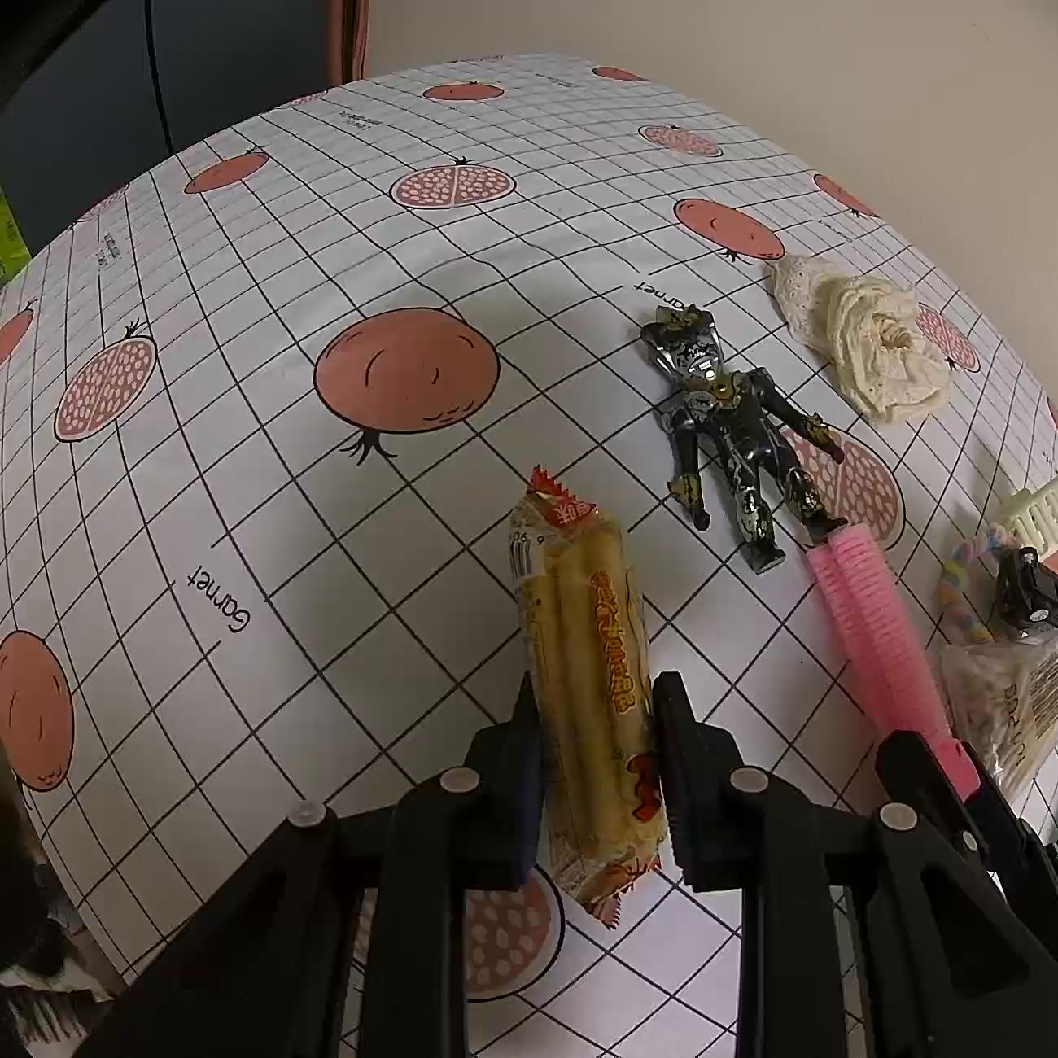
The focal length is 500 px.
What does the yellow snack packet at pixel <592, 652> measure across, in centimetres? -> 2.4 centimetres
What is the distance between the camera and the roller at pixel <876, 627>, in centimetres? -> 14.5 centimetres
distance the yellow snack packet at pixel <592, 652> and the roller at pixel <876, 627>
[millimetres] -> 102 millimetres
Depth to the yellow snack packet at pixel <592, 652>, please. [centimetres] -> 10.2 centimetres
